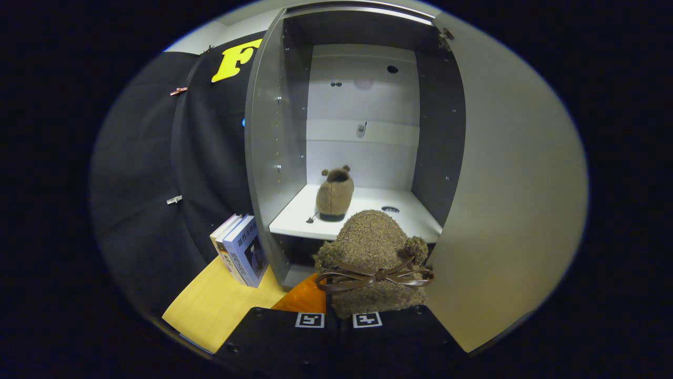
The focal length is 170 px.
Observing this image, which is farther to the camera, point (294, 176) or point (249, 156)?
point (294, 176)

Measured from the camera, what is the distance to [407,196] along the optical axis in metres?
0.48

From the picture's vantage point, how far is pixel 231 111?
59.0cm

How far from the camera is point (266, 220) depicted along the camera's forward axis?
1.014 ft

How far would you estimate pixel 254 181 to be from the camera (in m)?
0.26

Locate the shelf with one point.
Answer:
(415, 224)

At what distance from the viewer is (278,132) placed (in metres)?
0.32

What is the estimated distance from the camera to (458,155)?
260mm

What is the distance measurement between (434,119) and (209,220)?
110.1cm

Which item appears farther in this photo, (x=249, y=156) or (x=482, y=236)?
(x=249, y=156)

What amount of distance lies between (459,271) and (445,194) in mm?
184

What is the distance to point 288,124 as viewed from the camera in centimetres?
35.8

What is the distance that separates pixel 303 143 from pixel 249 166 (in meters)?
0.27

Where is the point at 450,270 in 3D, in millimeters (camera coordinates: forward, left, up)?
(228, -192, -148)

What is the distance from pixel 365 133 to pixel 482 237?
0.44 meters

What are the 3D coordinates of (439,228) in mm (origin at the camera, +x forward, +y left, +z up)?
(313, -210, -76)

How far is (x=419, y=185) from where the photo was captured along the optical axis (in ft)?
1.52

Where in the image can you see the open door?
[505,211]

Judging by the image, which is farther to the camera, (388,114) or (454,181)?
(388,114)
